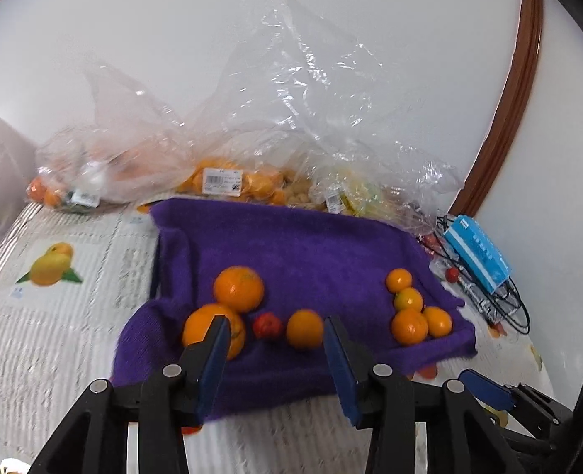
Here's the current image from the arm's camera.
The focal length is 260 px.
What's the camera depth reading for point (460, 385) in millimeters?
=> 62
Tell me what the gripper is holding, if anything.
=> The gripper isn't holding anything.
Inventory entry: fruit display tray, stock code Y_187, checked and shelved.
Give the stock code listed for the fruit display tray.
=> The stock code for the fruit display tray is Y_187.
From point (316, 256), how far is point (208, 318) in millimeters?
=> 177
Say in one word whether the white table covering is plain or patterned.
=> Patterned
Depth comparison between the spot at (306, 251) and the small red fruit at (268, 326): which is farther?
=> spot at (306, 251)
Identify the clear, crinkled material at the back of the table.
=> It is clear plastic bagging with orange fruit inside.
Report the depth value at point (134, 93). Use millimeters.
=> 184
